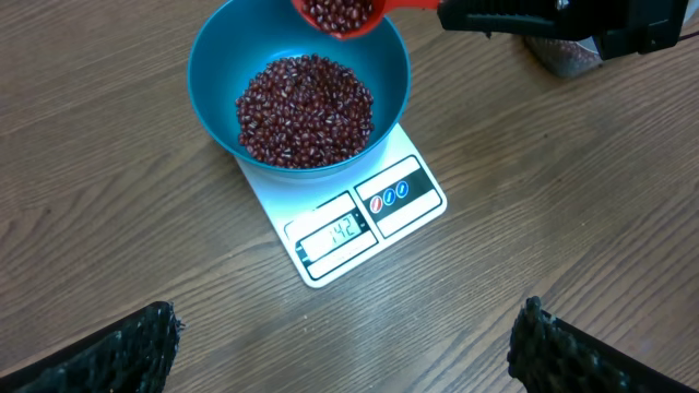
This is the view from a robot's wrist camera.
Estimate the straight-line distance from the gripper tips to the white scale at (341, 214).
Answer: 22.7 centimeters from the fingertips.
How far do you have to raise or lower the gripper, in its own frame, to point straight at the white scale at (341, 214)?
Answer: Go 8.3 centimeters down.
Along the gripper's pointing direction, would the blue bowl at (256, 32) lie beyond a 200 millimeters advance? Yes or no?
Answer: Yes
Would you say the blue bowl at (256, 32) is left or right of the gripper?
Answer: Going by the photo, left.
